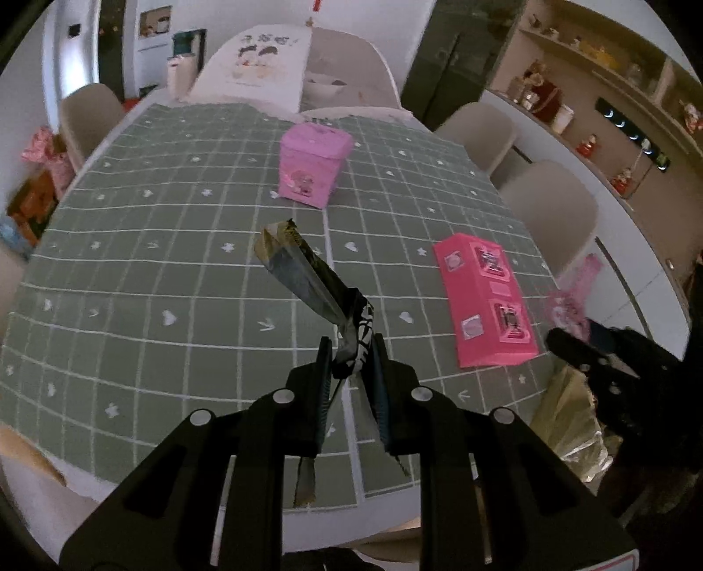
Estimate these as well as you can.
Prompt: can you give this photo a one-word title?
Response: tabletop

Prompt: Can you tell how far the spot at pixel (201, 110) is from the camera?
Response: 47.6 cm.

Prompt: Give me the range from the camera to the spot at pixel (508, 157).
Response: 103.9 cm.

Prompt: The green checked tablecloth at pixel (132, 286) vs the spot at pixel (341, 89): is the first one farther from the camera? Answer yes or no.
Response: No.

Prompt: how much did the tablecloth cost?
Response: i can't tell the price of the tablecloth from a photo.

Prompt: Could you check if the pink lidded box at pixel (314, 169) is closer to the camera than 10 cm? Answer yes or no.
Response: No.

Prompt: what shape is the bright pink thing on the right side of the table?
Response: a long rectangular box

